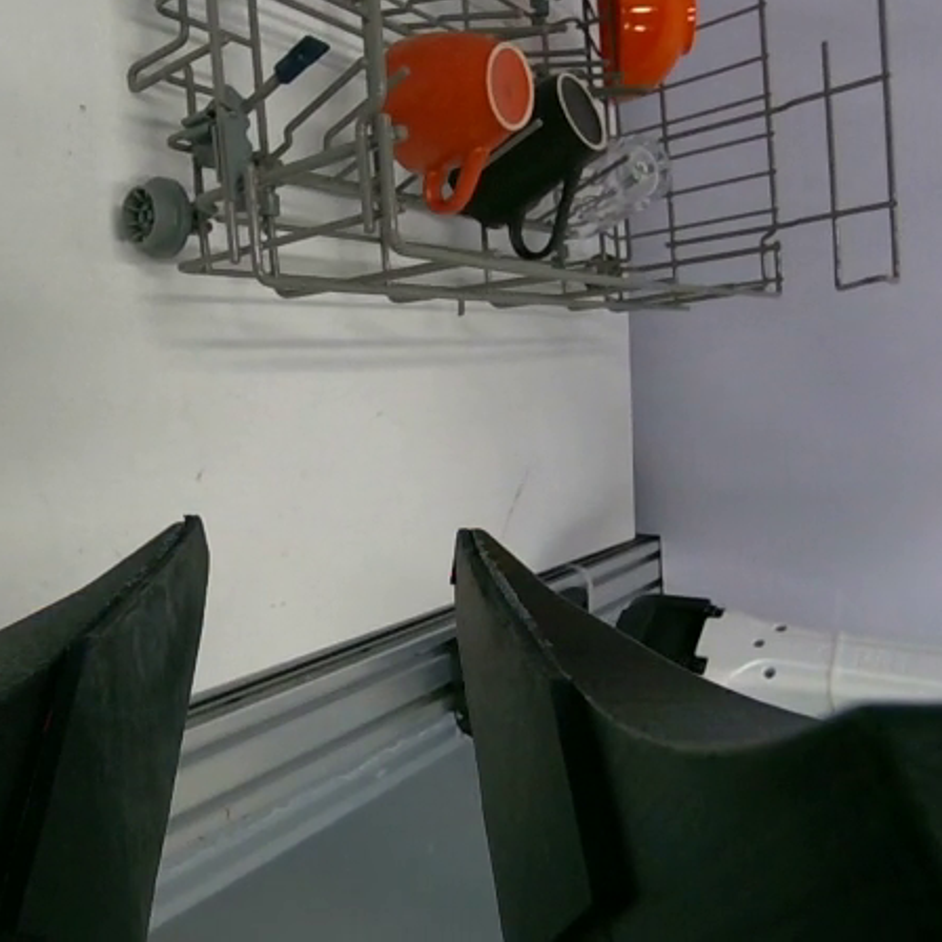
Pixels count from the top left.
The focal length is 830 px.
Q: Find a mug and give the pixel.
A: <543, 144>
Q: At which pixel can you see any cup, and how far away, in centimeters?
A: <453, 108>, 37 cm
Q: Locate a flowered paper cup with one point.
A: flowered paper cup not visible
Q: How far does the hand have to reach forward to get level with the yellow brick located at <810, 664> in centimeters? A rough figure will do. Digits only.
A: yellow brick not visible
